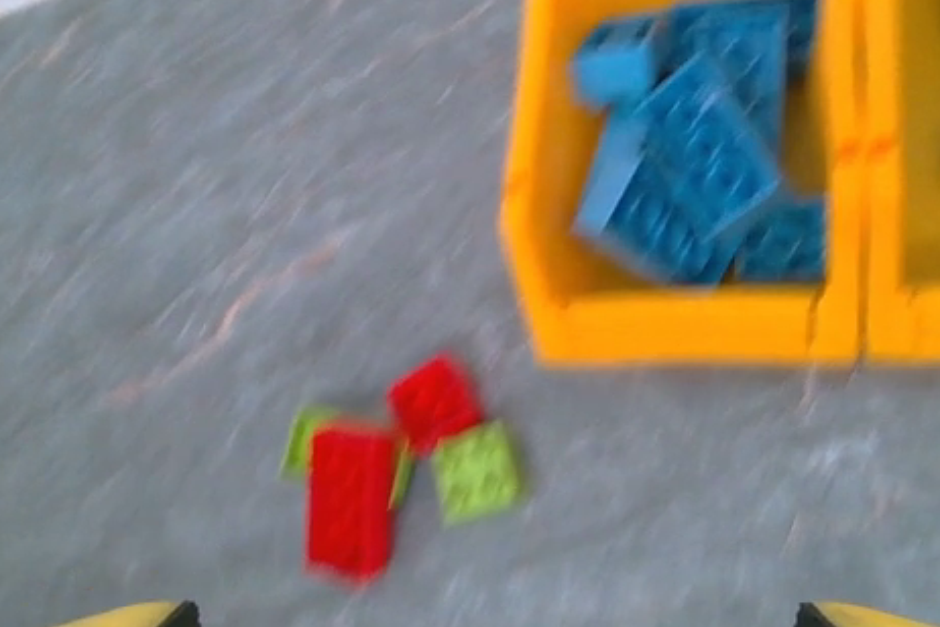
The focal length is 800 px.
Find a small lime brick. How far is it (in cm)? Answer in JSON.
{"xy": [477, 477], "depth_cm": 33.2}
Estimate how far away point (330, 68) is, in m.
0.454
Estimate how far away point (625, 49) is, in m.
0.314
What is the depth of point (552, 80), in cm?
31.2
